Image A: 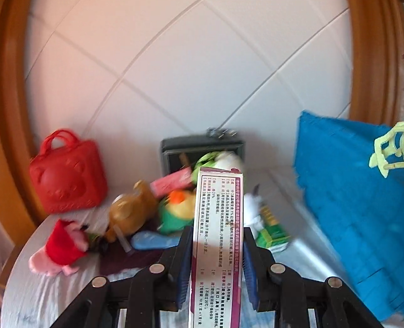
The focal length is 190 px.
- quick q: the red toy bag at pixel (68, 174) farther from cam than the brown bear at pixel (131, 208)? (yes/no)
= yes
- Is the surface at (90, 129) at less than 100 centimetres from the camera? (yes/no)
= yes
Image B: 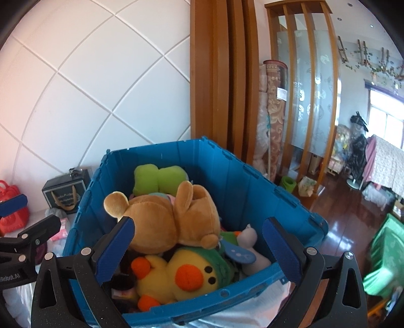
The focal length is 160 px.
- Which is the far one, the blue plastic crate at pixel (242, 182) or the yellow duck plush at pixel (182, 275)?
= blue plastic crate
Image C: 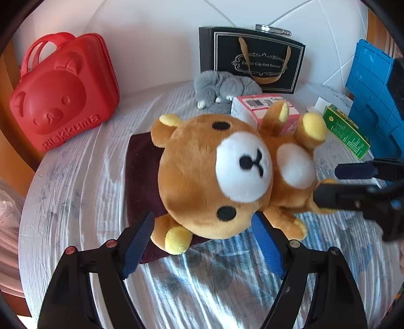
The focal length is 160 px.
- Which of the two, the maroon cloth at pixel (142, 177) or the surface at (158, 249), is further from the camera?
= maroon cloth at pixel (142, 177)
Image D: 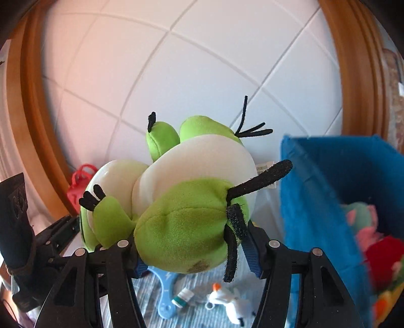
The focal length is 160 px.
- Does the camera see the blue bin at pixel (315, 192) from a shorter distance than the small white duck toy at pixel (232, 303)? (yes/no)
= yes
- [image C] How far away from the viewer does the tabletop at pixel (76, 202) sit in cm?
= 20
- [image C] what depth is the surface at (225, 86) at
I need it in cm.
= 28
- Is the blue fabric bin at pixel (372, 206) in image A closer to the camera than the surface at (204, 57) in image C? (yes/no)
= yes
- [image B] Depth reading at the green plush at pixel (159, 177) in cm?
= 53
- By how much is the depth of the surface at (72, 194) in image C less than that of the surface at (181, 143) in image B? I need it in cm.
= 40
